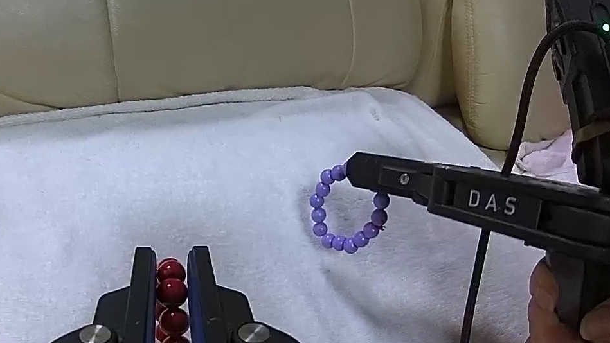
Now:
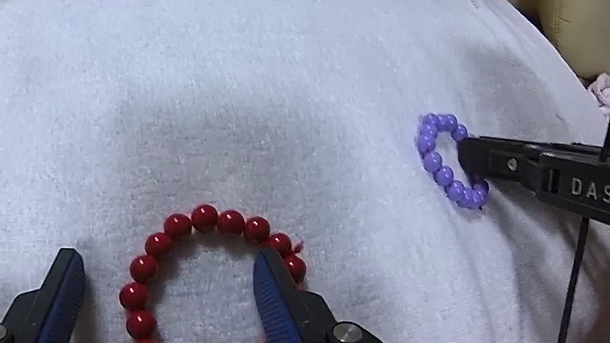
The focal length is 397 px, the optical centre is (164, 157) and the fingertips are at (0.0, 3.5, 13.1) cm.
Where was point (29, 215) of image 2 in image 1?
[5, 323]
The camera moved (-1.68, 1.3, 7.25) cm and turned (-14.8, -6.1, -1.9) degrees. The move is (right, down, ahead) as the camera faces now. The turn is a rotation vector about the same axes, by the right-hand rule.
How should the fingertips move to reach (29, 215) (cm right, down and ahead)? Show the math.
Match in image 1: (5, 323)
Lens distortion: too large to triangulate
Depth by eye ≈ 14.0 cm
Right of the camera ≈ -5.0 cm
Down from the camera ≈ 2.1 cm
From the fingertips = (right, down, depth) − fingertips = (-5.0, 2.1, 14.0) − (0.0, 3.5, 13.1) = (-5.0, -1.4, 0.9) cm
Between the fingers? maybe
